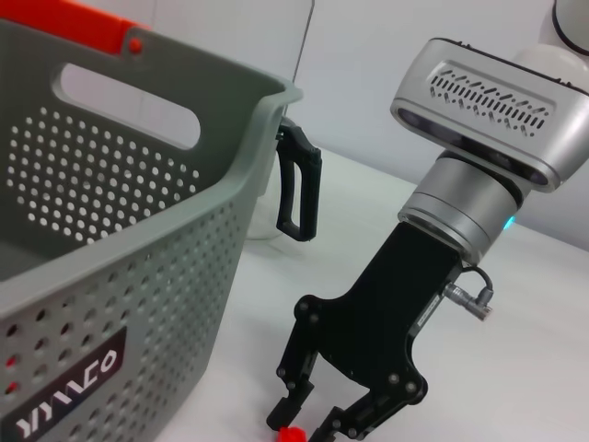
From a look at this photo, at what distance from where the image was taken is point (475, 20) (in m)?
0.808

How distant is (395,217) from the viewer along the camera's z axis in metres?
0.726

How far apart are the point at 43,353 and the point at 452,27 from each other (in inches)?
31.16

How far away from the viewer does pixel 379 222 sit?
698 millimetres

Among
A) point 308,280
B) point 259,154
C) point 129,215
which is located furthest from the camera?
point 308,280

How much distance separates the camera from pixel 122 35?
353mm

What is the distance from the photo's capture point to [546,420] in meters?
0.424

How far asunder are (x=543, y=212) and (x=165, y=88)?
0.683 metres

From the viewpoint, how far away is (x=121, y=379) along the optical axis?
225mm

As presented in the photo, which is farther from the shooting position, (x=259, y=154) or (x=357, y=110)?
(x=357, y=110)

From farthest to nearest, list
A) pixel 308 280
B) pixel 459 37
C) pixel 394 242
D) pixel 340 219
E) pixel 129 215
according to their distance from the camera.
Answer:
1. pixel 459 37
2. pixel 340 219
3. pixel 308 280
4. pixel 129 215
5. pixel 394 242

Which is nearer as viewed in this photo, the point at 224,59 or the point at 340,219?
the point at 224,59

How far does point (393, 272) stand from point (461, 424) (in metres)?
0.159

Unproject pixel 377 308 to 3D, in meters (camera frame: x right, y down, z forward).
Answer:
(0.048, 0.045, 0.301)

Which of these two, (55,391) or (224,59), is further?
(224,59)

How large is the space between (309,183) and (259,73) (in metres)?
0.211

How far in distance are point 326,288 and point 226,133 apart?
0.221 m

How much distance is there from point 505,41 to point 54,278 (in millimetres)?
798

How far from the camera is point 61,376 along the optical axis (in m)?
0.183

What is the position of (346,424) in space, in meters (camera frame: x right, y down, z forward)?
(0.032, 0.109, 0.308)

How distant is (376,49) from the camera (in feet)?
2.843

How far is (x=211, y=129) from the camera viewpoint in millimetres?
343

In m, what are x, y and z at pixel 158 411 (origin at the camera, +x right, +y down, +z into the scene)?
(-0.064, 0.093, 0.280)
